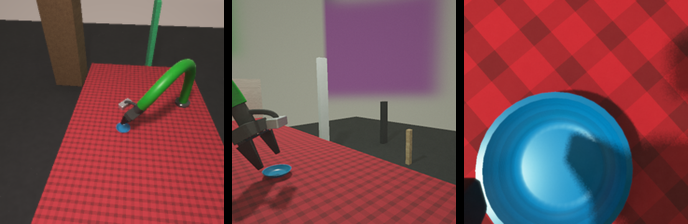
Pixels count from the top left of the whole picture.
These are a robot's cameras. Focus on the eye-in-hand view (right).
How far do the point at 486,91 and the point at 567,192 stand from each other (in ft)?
0.233

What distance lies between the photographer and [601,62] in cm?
13.8

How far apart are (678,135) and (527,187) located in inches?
3.38

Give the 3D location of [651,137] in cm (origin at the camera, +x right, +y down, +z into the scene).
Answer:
(4.2, 1.4, 13.2)

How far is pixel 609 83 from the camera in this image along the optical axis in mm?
136

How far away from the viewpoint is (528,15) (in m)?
0.144

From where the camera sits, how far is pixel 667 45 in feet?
0.441

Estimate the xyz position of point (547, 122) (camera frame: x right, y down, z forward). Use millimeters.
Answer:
(-15, 5, 134)

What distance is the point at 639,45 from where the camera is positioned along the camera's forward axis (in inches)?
5.36

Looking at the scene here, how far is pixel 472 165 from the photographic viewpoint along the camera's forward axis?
14.1cm

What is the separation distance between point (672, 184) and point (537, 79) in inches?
3.73

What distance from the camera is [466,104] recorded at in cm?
14.4

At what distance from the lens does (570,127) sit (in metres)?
0.133
